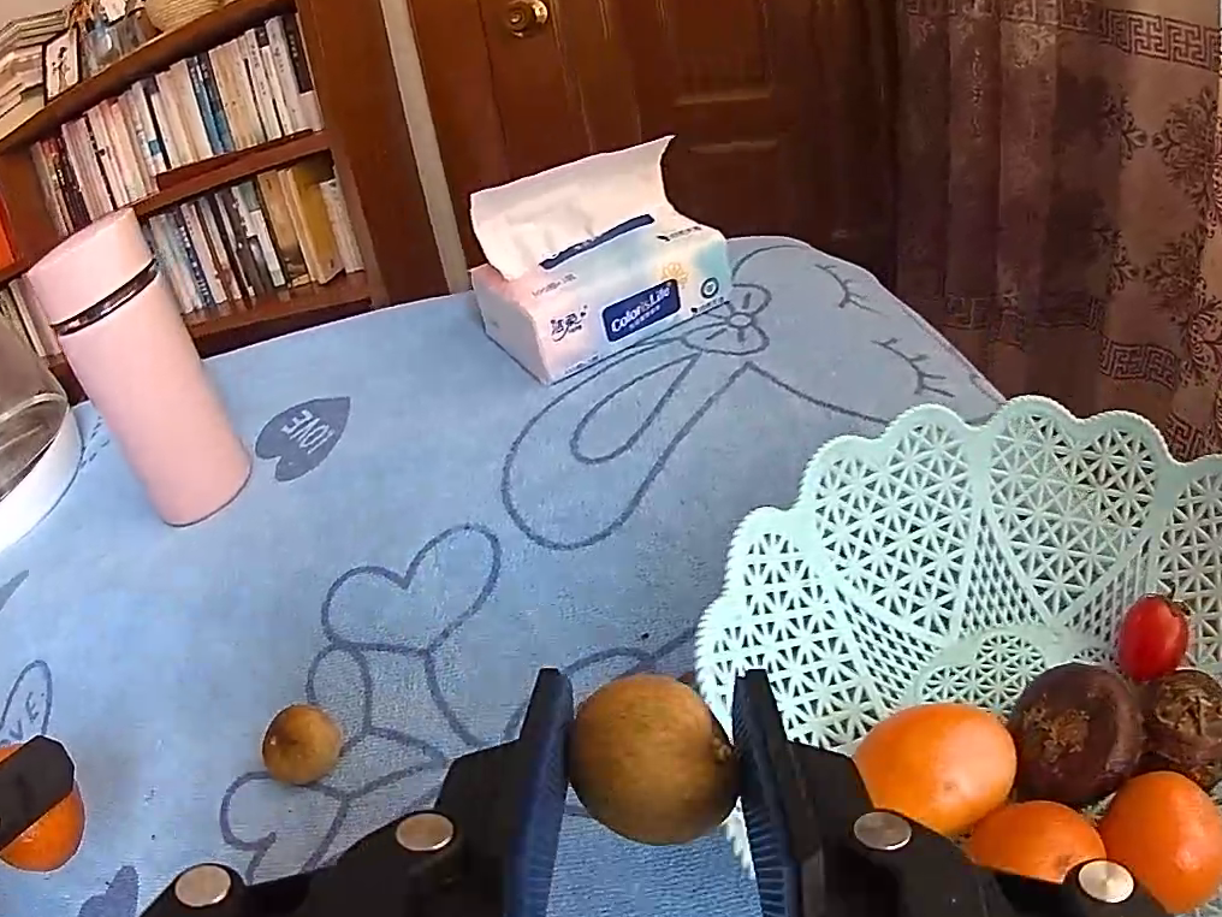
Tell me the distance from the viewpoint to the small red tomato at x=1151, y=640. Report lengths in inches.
roughly 7.5 inches
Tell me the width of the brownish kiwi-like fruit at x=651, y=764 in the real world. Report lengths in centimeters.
roughly 2.5 centimeters
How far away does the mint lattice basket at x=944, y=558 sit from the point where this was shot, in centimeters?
roughly 23.7 centimeters
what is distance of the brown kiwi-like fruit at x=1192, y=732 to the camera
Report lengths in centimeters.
roughly 16.2 centimeters
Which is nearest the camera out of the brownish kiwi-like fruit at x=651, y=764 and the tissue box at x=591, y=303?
the brownish kiwi-like fruit
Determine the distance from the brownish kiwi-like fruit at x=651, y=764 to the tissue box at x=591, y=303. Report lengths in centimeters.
roughly 30.7 centimeters
